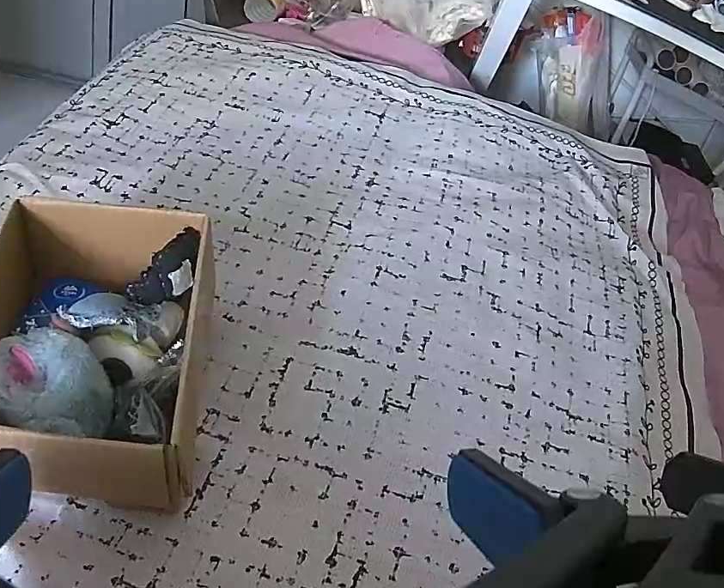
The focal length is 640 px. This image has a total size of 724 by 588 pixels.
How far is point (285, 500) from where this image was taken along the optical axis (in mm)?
403

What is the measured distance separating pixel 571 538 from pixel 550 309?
0.533 meters

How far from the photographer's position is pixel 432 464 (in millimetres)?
443

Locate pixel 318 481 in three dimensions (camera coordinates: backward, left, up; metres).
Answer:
(-0.417, 0.027, -0.125)

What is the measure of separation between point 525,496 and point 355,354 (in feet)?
1.301

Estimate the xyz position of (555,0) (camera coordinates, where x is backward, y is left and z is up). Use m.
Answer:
(-1.198, -0.425, 0.602)

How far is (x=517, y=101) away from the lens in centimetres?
133.8

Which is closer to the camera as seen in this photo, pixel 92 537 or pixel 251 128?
pixel 92 537

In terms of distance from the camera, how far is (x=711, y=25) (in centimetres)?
89.9

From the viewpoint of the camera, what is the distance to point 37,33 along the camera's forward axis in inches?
57.89

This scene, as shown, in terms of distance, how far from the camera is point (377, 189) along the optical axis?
2.238 feet

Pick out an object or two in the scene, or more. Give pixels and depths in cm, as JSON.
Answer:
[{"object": "patterned bedspread", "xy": [421, 245], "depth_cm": 61.3}, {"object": "blue-grey plush", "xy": [47, 387], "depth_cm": 35.2}, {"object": "cardboard box", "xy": [69, 469], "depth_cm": 32.3}]

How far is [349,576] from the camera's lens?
37.2 cm

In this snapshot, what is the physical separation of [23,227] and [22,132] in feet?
3.747

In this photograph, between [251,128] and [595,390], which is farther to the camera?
[251,128]

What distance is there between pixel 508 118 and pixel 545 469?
0.548 m

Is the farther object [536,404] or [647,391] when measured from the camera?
[647,391]

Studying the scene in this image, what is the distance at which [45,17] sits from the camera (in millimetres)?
1437
